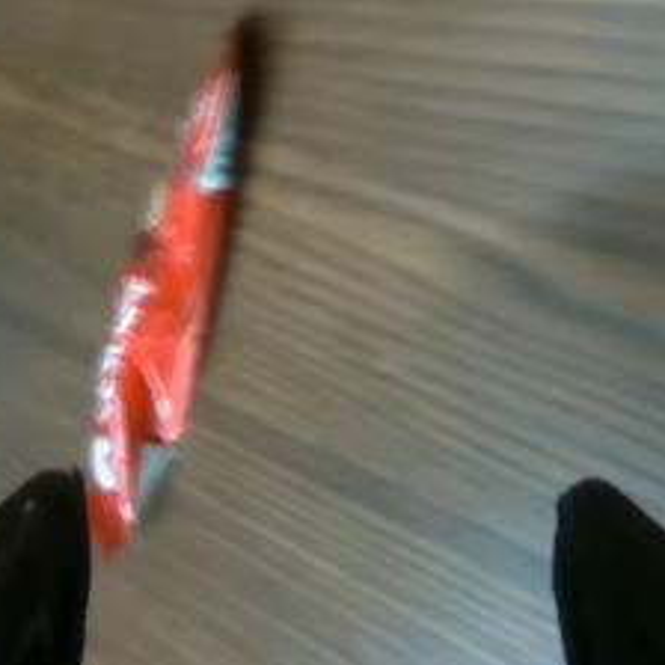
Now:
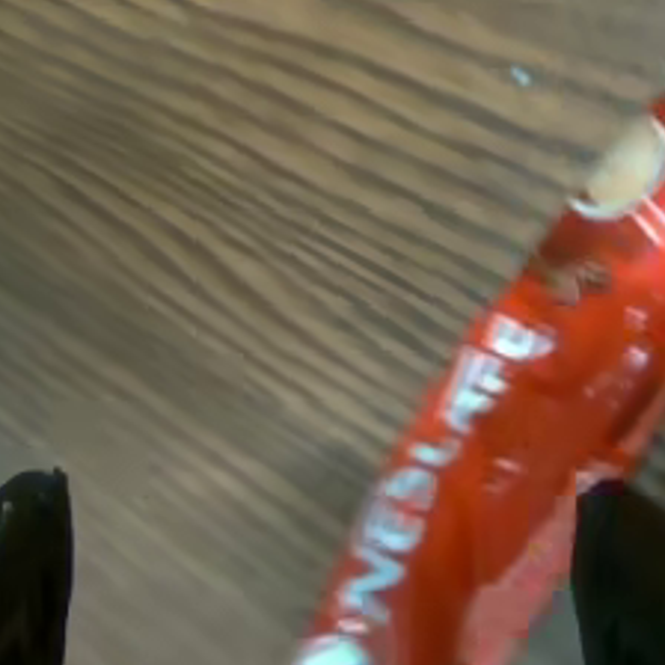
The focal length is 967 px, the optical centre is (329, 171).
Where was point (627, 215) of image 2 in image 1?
[157, 229]
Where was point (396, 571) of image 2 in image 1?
[115, 402]
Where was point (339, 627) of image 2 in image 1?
[102, 432]
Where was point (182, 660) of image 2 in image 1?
[58, 455]
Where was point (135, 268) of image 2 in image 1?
out of view
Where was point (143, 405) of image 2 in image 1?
[6, 337]
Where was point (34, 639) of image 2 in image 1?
on the gripper
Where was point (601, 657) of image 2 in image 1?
on the gripper
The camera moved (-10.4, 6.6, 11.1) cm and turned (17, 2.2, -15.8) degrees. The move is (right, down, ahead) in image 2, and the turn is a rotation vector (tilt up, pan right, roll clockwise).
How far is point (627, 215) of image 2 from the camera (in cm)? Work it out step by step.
In image 1: (157, 229)
Lens distortion: small
Corrected for the turn = (157, 229) rotated by (-17, -2.2, 15.8) degrees = (57, 469)
Disparity in x = 57 - 627 = -570 px
Pixels from centre = 57 - 329 = -272 px
Depth = (focal length * move right - pixels from centre * move ahead) / disparity = (967 * (-10.4) - (-272) * 11.1) / (-570) = (-10056.8 - (-3019.2)) / (-570) = -7037.6 / (-570) = 12.3 cm
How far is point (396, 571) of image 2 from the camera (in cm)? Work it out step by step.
In image 1: (115, 402)
Lens distortion: small
Corrected for the turn = (115, 402) rotated by (-17, -2.2, 15.8) degrees = (-56, 654)
Disparity in x = -56 - 396 = -452 px
Pixels from centre = -56 - 329 = -385 px
Depth = (focal length * move right - pixels from centre * move ahead) / disparity = (967 * (-10.4) - (-385) * 11.1) / (-452) = (-10056.8 - (-4273.5)) / (-452) = -5783.3 / (-452) = 12.8 cm
